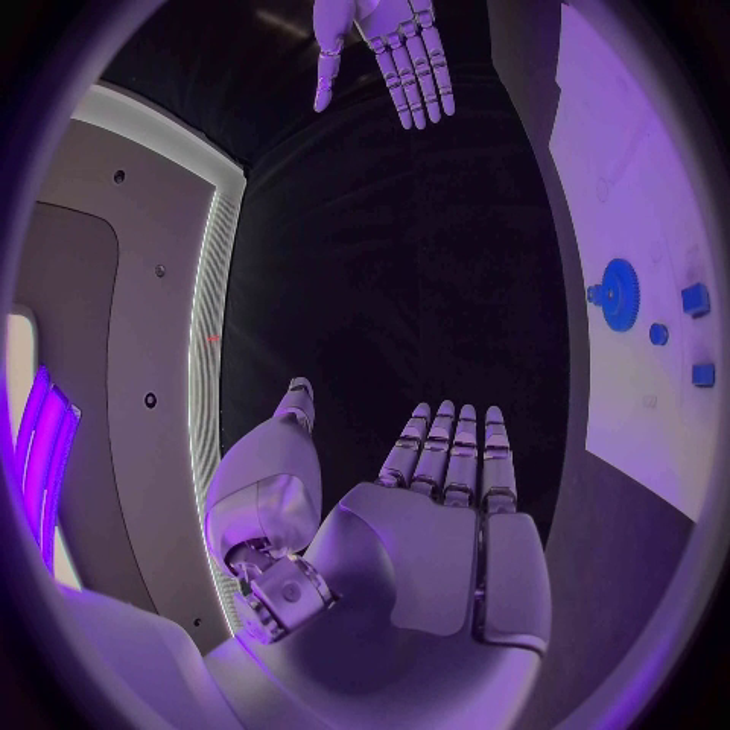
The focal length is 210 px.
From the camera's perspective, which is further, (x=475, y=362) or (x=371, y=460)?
(x=371, y=460)

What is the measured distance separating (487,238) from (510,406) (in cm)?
41.2

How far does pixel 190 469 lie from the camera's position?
1.053m

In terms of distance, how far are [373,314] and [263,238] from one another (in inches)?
33.31

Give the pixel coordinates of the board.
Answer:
(639, 199)

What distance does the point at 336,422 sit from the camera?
0.769 m

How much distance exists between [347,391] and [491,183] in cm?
77.9

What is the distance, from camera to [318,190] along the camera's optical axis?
0.849 m

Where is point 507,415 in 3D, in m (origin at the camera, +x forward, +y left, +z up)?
(0.501, -0.402, -0.120)

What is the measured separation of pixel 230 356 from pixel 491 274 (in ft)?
4.632

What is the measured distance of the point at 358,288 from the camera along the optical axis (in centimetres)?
73.4

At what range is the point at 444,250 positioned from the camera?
0.589 metres

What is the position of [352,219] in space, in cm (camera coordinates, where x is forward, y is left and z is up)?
(75.5, 6.1, 46.8)

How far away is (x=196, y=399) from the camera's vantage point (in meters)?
1.117

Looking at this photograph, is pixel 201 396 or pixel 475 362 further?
pixel 201 396

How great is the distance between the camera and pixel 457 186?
0.562 meters

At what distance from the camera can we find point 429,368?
0.611 m

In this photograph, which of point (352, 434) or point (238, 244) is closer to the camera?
point (352, 434)
